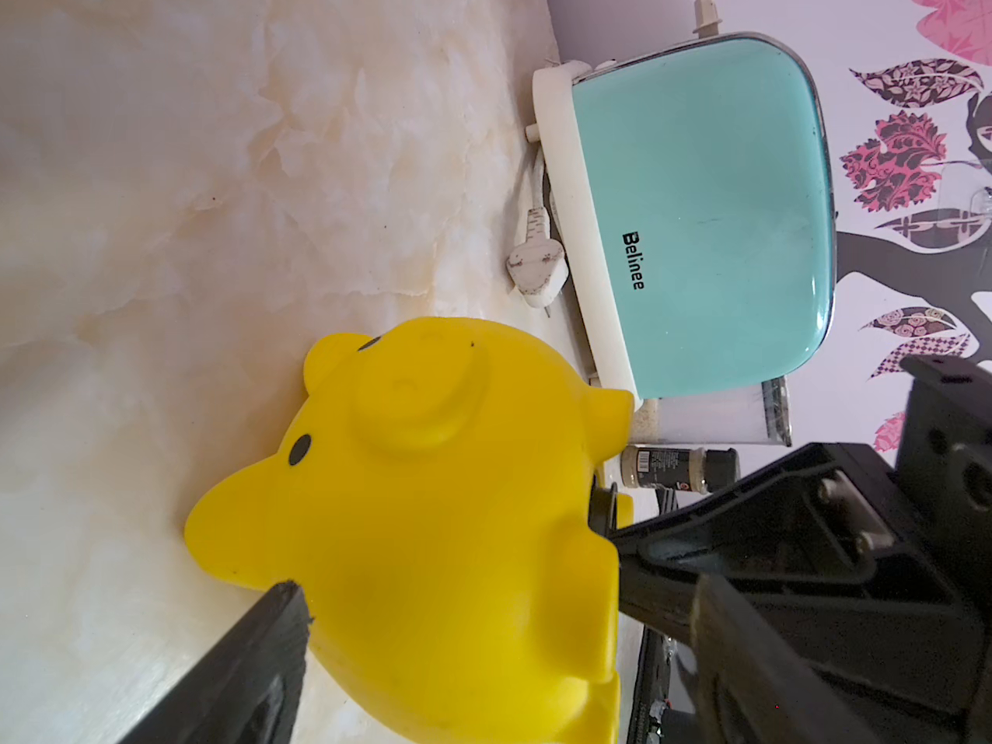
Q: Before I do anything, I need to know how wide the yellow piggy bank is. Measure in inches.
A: Something like 4.4 inches.
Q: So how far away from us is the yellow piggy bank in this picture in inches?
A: Depth: 4.7 inches.
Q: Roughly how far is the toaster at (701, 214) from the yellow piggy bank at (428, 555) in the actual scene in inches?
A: Somewhere around 13.2 inches.
